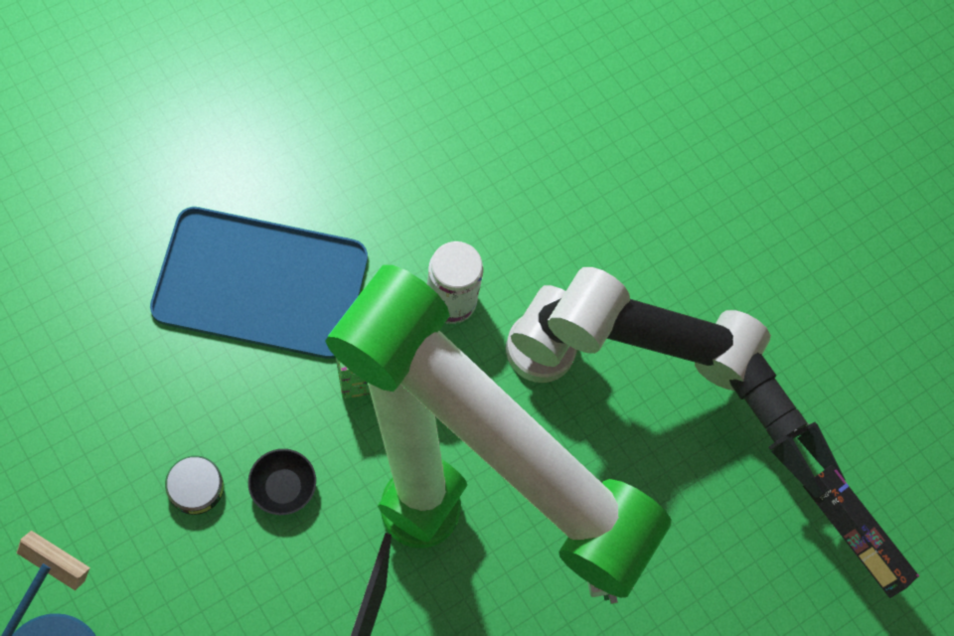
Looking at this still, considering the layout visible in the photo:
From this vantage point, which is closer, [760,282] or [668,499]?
[668,499]

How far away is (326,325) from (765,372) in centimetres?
69.6

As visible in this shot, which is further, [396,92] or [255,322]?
[396,92]

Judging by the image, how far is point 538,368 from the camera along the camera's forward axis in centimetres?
206.6

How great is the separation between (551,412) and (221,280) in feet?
1.888

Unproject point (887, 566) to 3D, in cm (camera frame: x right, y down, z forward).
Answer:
(59.6, 36.1, 188.6)

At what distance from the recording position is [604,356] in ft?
6.958

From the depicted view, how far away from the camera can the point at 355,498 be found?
2.001 m

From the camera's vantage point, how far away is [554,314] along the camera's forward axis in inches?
73.17

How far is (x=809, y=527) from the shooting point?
204.4 centimetres

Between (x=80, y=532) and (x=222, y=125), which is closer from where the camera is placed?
(x=80, y=532)

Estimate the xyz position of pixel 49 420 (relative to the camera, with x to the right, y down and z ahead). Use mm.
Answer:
(-660, 159, 2006)

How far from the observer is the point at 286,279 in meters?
2.121

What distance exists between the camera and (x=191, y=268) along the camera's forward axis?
2114 millimetres

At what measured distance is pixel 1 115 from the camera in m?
2.190

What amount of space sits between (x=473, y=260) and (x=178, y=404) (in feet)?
1.686

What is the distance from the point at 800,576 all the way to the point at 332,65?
45.78 inches
